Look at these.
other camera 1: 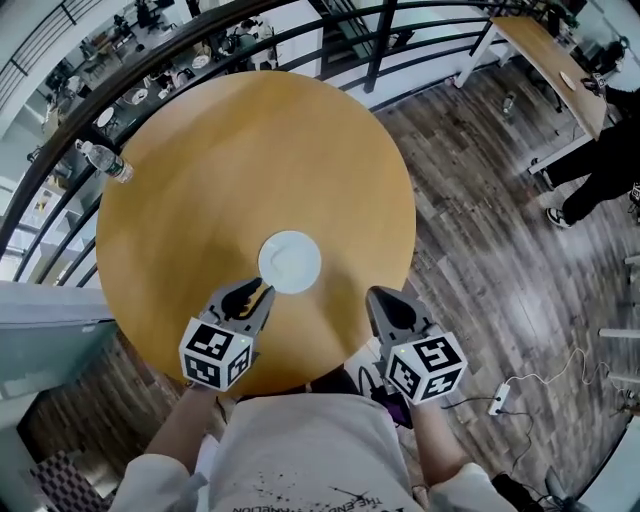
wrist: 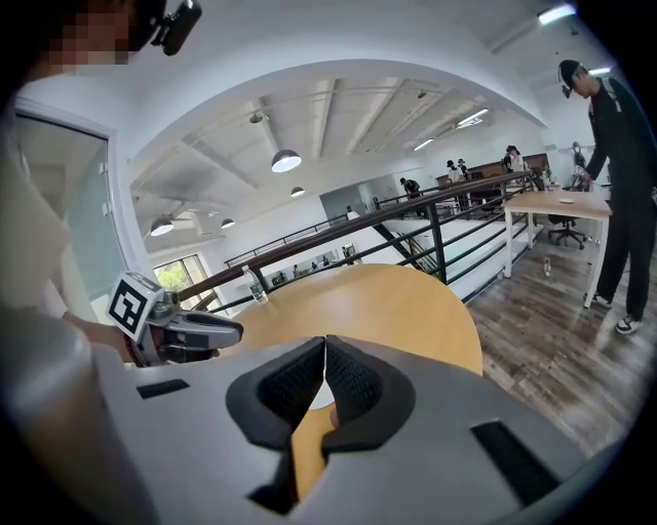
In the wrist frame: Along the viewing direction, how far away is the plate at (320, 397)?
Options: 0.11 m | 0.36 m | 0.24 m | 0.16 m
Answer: 0.24 m
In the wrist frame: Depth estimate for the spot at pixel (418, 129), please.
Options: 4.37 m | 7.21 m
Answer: 4.37 m
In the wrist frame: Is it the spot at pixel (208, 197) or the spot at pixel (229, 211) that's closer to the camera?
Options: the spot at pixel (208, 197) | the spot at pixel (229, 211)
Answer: the spot at pixel (208, 197)
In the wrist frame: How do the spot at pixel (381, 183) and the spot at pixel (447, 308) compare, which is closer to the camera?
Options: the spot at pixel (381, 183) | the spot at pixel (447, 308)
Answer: the spot at pixel (447, 308)
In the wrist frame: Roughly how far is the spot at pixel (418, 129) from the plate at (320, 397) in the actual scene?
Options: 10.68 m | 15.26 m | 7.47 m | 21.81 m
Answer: 7.47 m
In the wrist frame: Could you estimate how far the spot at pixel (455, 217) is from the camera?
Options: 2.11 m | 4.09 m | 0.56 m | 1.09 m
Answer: 1.09 m
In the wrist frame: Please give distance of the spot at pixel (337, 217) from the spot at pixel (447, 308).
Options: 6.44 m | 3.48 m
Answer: 6.44 m
